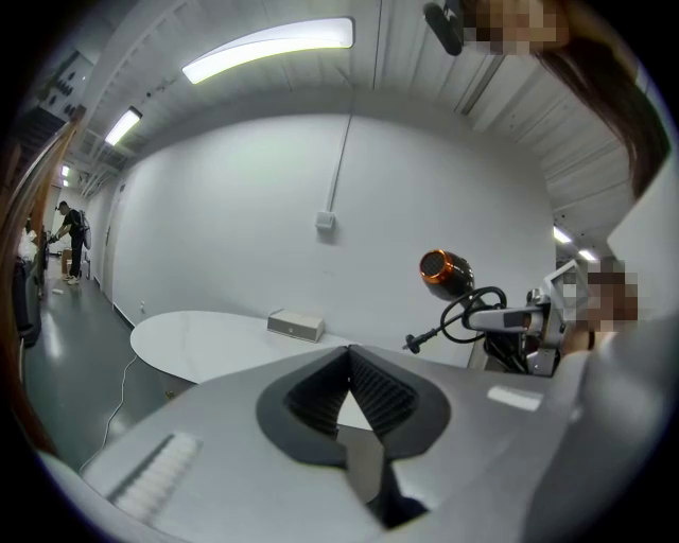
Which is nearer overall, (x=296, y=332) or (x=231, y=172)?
(x=296, y=332)

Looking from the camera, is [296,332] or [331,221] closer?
[296,332]

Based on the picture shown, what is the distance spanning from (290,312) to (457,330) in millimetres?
925

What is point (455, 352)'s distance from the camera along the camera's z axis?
74.0 cm

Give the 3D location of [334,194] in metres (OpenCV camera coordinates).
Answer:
(-0.034, -0.410, 0.821)

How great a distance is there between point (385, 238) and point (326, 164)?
1.802 feet

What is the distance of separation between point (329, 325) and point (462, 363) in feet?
2.697

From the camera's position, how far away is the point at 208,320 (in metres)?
0.598

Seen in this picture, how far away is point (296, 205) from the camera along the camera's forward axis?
2.725ft

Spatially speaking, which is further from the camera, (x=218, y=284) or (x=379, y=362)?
(x=218, y=284)

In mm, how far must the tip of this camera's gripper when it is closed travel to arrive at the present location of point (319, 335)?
655

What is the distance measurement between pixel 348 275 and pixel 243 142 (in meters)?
1.221

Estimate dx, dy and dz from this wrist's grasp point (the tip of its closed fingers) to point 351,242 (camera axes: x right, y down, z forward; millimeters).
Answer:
(47, -195, 696)

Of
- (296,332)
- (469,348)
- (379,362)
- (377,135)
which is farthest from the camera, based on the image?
(377,135)

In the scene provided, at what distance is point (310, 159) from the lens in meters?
0.838

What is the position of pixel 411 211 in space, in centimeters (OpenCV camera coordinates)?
(37.9, -31.6, 79.5)

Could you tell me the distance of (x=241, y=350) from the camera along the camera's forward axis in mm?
474

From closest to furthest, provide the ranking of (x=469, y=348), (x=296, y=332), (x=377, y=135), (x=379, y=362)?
(x=379, y=362) < (x=296, y=332) < (x=469, y=348) < (x=377, y=135)

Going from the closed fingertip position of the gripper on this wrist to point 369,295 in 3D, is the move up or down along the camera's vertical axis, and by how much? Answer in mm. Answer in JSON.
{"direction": "down", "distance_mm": 75}

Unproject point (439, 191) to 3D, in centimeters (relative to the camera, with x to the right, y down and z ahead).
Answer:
(57.5, -45.8, 79.0)

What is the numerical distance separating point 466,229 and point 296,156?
1104 mm

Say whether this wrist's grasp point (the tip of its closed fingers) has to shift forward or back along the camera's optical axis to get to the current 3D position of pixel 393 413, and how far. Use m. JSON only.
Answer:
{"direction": "back", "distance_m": 0.053}

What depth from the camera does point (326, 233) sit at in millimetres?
815

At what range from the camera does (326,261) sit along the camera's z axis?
80.9cm

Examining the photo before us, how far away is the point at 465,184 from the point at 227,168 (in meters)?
1.589

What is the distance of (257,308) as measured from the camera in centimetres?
81.8

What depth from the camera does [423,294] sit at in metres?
0.774
